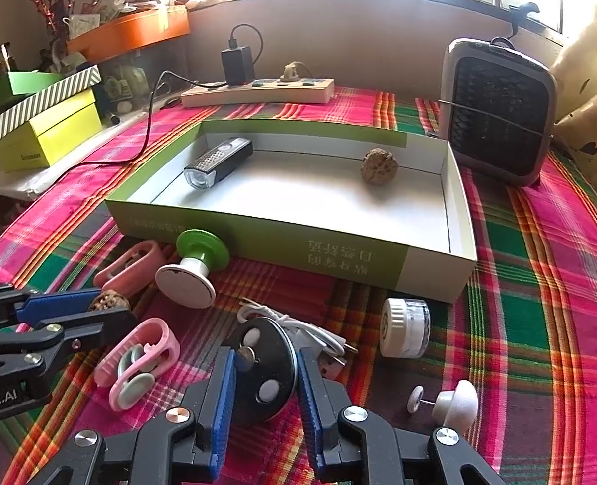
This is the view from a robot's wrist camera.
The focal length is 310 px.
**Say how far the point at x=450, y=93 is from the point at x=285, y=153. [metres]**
Roughly 0.172 metres in a straight line.

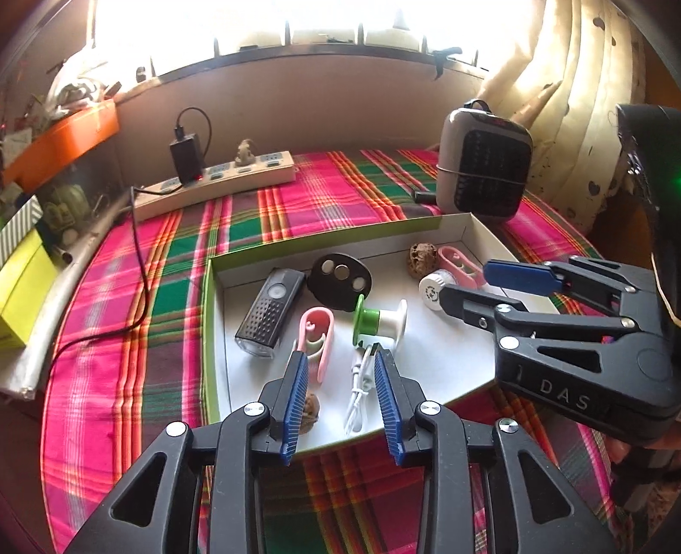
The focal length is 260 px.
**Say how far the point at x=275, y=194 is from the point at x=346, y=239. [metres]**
Roughly 0.163 metres in a straight line.

